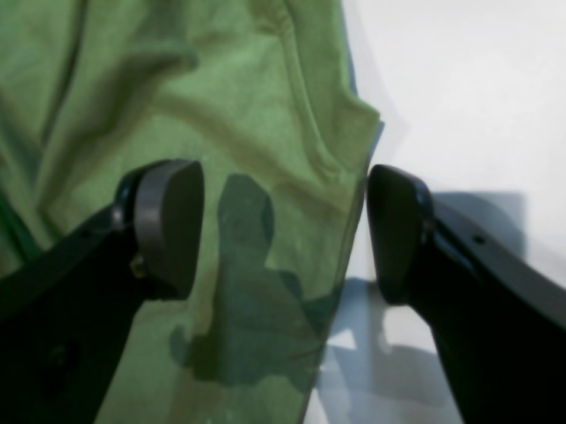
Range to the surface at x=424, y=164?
~109 mm
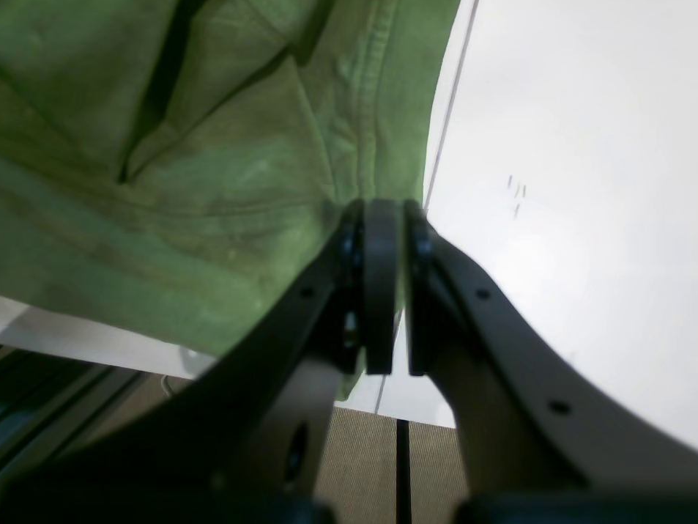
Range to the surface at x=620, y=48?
~130 mm
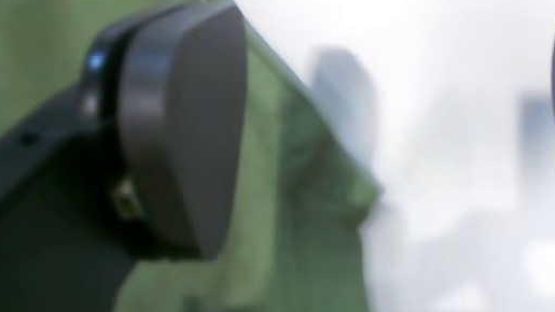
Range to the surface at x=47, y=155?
~76 mm
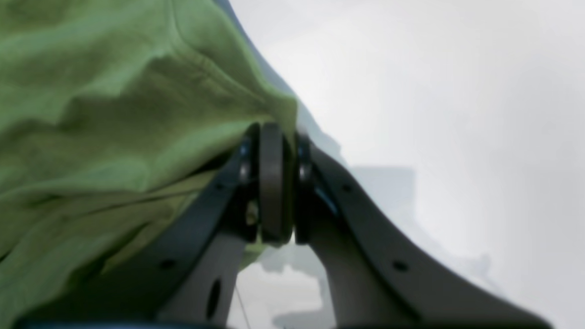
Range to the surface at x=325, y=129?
~203 mm
